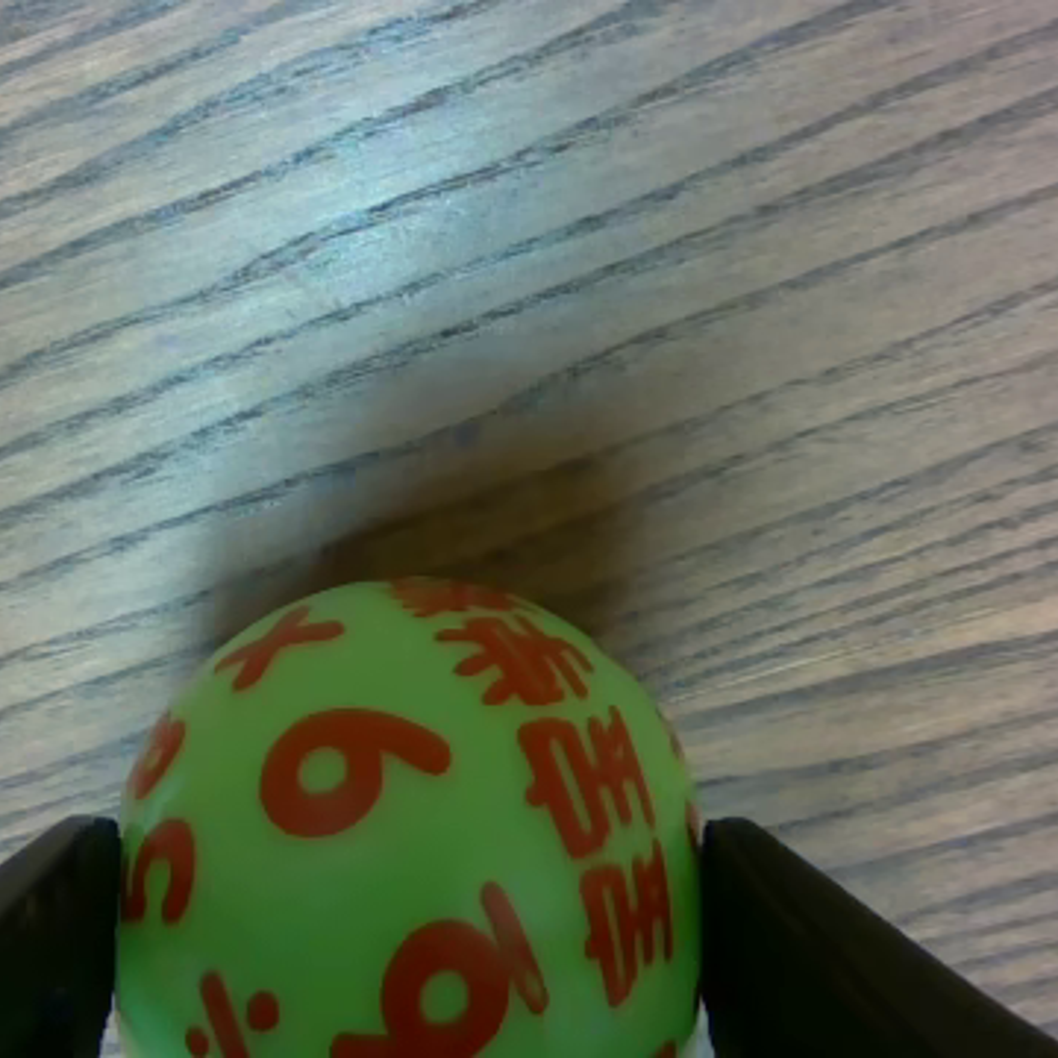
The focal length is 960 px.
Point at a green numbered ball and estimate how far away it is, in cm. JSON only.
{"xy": [412, 812], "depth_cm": 7.5}
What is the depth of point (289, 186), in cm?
12.7
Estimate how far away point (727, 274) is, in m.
0.126
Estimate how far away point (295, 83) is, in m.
0.125
